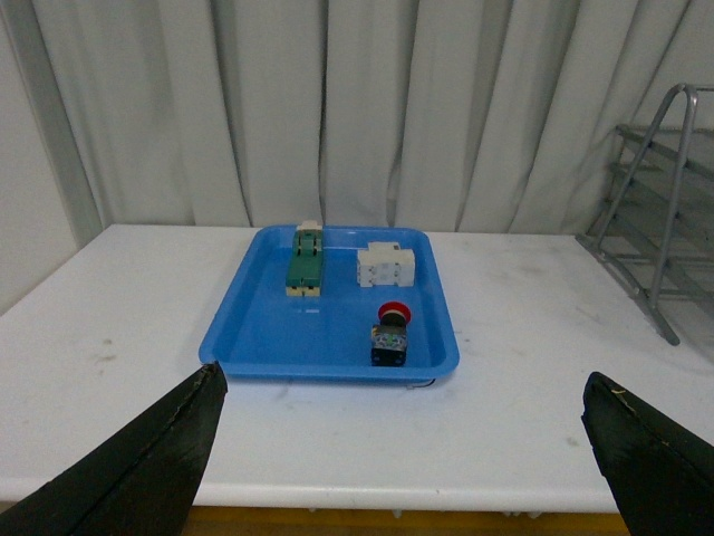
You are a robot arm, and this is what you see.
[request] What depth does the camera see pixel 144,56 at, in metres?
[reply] Pixel 144,56 sits about 0.615 m away.
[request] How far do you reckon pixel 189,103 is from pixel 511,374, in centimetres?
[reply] They're about 55.8 cm apart.
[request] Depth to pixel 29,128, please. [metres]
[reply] I'd estimate 0.580 m.
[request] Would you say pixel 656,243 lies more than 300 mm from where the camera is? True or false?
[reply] True.
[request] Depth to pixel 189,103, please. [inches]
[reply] Depth: 24.9 in.
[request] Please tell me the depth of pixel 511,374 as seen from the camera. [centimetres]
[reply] That's 47.1 cm.
